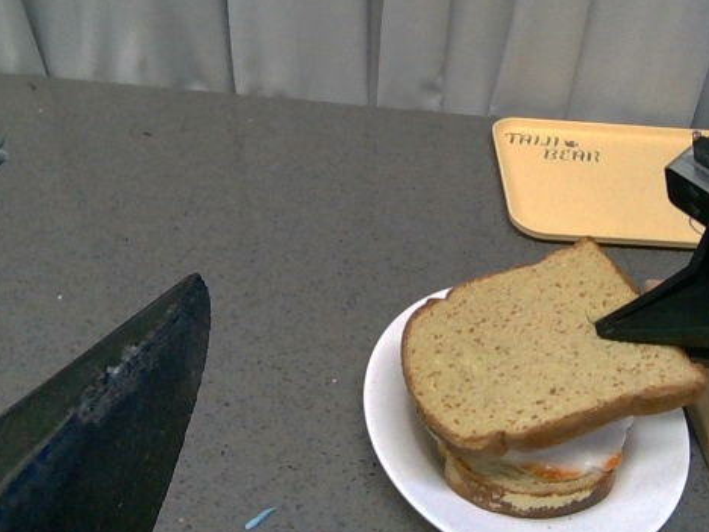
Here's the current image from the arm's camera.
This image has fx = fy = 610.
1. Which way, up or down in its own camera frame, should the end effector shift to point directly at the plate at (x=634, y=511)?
down
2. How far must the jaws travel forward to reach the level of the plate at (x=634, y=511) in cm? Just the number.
11.3
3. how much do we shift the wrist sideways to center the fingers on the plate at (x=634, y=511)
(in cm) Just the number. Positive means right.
+11.5
